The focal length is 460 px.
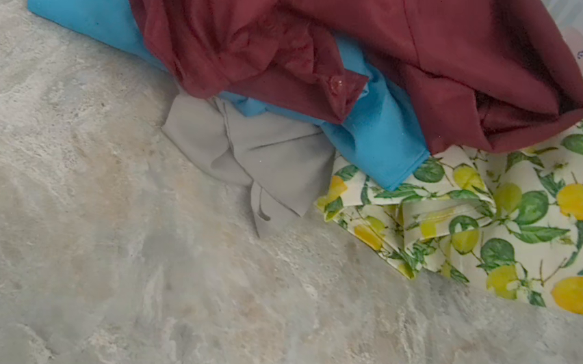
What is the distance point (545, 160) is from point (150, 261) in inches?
10.57

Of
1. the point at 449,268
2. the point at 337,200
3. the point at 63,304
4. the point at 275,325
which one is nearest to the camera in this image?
the point at 63,304

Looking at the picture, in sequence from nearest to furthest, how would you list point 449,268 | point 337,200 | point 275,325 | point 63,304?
1. point 63,304
2. point 275,325
3. point 337,200
4. point 449,268

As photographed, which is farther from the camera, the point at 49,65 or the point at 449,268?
the point at 449,268

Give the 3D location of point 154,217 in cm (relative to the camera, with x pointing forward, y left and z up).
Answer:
(29.4, 9.2, -2.2)

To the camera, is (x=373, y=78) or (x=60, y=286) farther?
(x=373, y=78)

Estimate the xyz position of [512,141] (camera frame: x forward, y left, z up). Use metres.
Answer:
(0.322, -0.132, 0.025)

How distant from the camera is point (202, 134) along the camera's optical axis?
1.087ft

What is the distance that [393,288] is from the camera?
14.27 inches

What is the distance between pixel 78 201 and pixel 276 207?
138 mm

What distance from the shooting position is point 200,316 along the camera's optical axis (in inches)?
10.94

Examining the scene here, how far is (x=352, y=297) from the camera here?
339mm

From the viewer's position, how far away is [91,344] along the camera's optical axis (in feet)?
0.78

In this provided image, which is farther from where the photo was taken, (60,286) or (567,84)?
(567,84)

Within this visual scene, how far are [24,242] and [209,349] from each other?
0.12 meters

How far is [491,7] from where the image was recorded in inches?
13.53

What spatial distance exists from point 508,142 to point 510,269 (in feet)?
0.25

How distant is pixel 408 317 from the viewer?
0.35 meters

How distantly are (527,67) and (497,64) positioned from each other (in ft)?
0.07

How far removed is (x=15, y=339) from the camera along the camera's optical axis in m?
0.22

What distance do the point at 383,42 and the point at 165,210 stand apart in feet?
0.57

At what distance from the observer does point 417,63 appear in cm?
31.6

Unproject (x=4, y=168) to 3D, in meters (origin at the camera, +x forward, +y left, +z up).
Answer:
(0.258, 0.181, 0.007)
